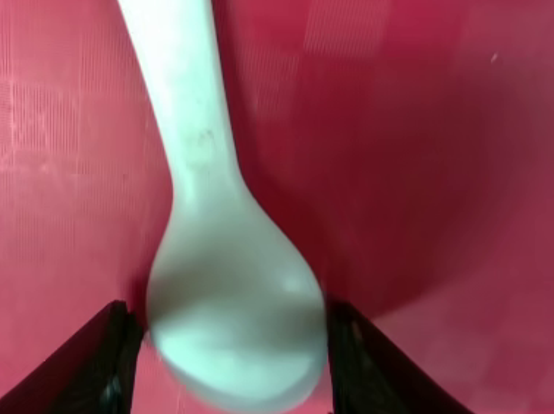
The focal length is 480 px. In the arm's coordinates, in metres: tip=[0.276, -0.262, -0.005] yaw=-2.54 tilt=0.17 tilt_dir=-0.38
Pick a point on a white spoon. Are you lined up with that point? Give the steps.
White spoon: pixel (235, 293)
Spot straight below the gripper: (229, 325)
Error right in the image ≈ 0.001 m
Error up in the image ≈ 0.009 m
Image right, in the arm's axes = (cos(yaw), sin(yaw)) = (cos(-2.54), sin(-2.54)) = (-0.824, -0.566)
Image up, in the arm's axes = (-sin(yaw), cos(yaw)) = (0.566, -0.824)
Move = error right × image right + error up × image up = 0.001 × (-0.824, -0.566) + 0.009 × (0.566, -0.824) = (0.004, -0.008) m
Target = tip + move = (0.276, -0.262) + (0.004, -0.008) = (0.280, -0.270) m
Distance to move = √(0.004² + (-0.008)²) = 0.009 m
Lined up (within 0.02 m)? 0.009 < 0.02, so yes
